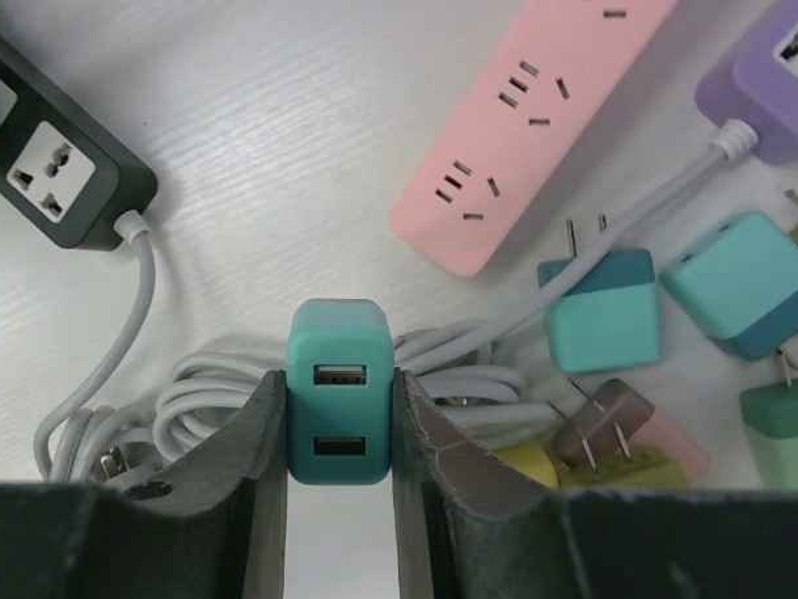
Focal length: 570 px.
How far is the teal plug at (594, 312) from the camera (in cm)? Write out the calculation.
True size ≈ 4.3 cm
Edges: (546, 320), (658, 303)
Size in pixels = √((658 - 546)² + (320 - 303)²) = 113 px
Depth = focal length × true size / size in pixels = 570 × 4.3 / 113 = 21.7 cm
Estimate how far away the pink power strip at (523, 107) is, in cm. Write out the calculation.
True size ≈ 4.2 cm
Edges: (481, 76), (573, 143)
Size in pixels = √((573 - 481)² + (143 - 76)²) = 114 px
Depth = focal length × true size / size in pixels = 570 × 4.2 / 114 = 21.0 cm
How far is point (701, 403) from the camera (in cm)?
24.3
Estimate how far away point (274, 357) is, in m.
0.274
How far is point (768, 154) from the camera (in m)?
0.224
